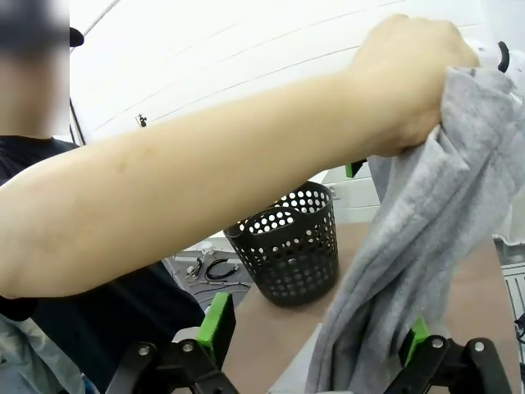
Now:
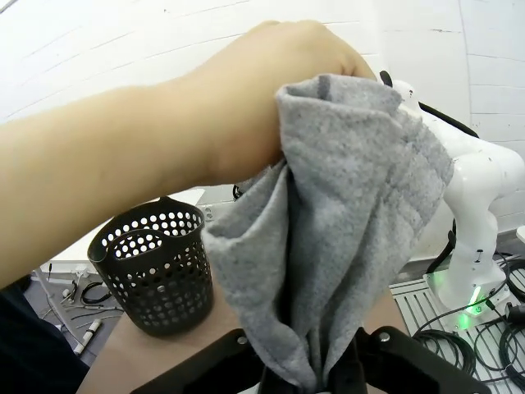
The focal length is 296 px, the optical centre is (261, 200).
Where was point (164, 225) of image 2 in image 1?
[293, 203]
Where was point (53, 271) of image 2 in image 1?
hidden
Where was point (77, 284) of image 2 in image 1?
[202, 261]
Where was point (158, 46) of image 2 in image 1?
[268, 33]
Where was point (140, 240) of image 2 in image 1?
[271, 218]
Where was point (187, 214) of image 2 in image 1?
[315, 193]
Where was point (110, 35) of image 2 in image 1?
[218, 27]
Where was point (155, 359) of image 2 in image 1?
[280, 326]
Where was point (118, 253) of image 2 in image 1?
[251, 229]
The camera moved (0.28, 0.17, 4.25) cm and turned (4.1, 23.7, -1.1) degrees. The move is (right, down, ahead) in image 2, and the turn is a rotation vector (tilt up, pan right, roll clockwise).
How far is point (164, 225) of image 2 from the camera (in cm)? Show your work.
Match in image 1: (293, 203)
Lens distortion: small
With the camera's turn undone = (293, 203) rotated by (-4.1, -23.7, 1.1) degrees = (167, 225)
Shift in x = 167 - 164 = 3 px, too small to triangulate
Depth by eye: about 65.7 cm
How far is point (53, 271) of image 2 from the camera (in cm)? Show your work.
Match in image 1: hidden, so can't triangulate
Depth by eye: about 199.2 cm
